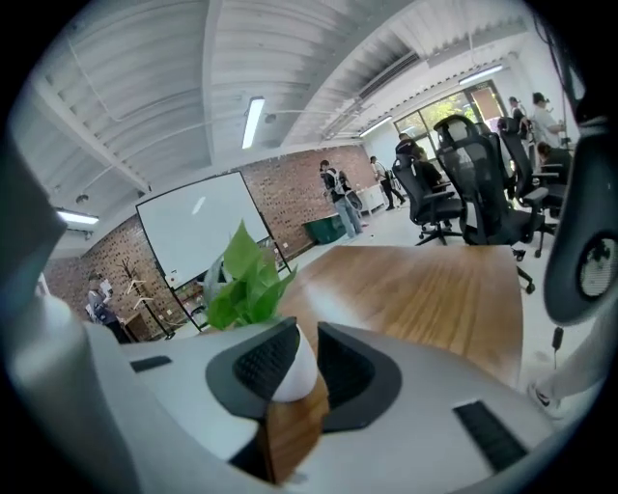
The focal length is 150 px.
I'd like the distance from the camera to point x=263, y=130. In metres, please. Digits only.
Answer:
2.71
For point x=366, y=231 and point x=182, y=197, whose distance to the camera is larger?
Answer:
point x=366, y=231
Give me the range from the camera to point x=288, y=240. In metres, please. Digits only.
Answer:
3.49
